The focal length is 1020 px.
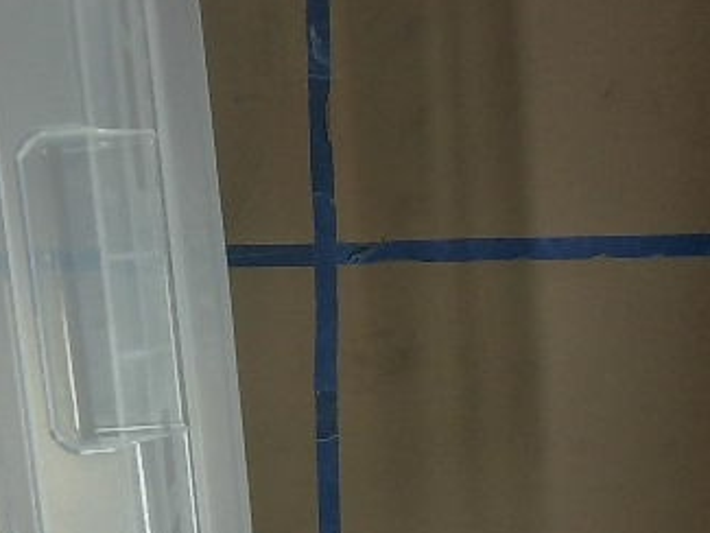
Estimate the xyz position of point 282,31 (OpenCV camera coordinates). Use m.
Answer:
(-0.031, -0.100, 0.444)

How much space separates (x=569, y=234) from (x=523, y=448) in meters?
0.098

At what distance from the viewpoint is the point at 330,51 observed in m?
0.445

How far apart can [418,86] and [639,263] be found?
0.124m

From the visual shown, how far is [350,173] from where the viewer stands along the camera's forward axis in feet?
1.469

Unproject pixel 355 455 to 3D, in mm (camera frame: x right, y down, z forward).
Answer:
(0, 86, 456)

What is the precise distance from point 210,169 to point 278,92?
154 millimetres

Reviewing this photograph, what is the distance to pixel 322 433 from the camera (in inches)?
17.89

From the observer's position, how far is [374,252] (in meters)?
0.450

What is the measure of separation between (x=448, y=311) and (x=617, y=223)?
0.082 metres

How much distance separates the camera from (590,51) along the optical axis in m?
0.448

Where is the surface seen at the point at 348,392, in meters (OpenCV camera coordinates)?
(-0.003, 0.056, 0.454)

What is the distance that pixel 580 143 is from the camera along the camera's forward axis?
0.450 meters

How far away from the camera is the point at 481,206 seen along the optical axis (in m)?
0.450

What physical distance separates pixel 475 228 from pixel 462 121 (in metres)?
0.046

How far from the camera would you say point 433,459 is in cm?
45.7

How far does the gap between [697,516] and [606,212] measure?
0.145m

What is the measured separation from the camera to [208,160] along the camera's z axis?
0.297 meters
